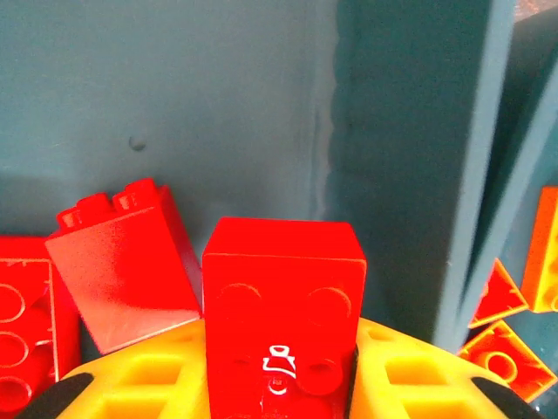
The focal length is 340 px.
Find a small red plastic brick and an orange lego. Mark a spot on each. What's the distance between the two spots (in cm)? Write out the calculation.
Small red plastic brick: pixel (283, 281), depth ≈ 6.7 cm
Orange lego: pixel (497, 349), depth ≈ 16.6 cm
Difference across the image ≈ 12.0 cm
Depth difference = 16.6 - 6.7 = 9.9 cm
Total distance = √(difference across the image² + depth difference²) = √(12.0² + 9.9²) = 15.6 cm
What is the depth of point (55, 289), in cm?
10.5
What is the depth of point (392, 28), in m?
0.100
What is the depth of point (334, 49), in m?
0.123
